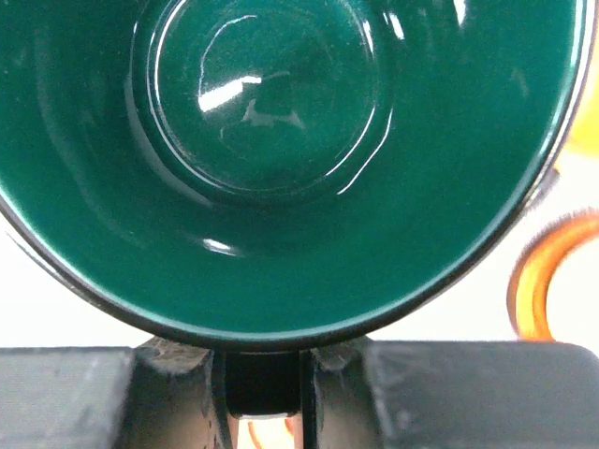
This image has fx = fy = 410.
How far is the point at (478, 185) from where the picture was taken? 3.4 in or so.
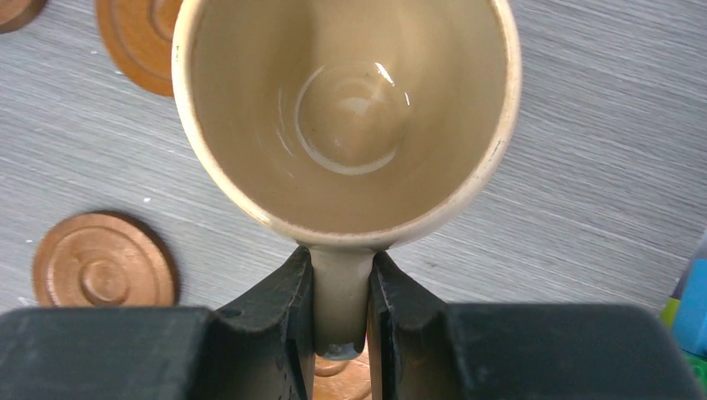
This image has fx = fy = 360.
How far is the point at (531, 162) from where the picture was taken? 9.5 in or so.
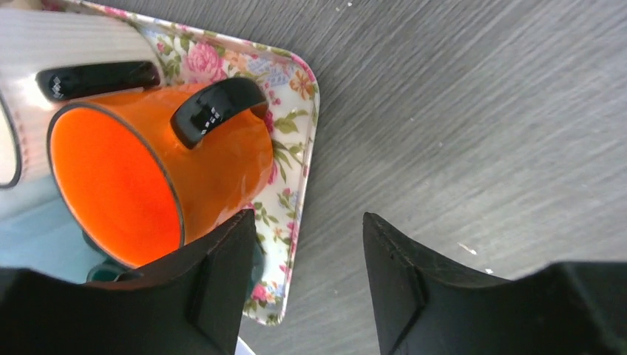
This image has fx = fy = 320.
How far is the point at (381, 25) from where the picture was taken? 6.1 in or so.
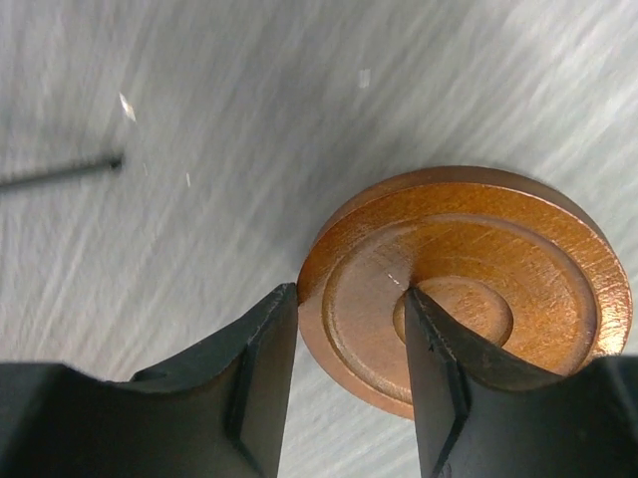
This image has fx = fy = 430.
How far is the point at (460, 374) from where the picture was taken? 2.8 in or so.
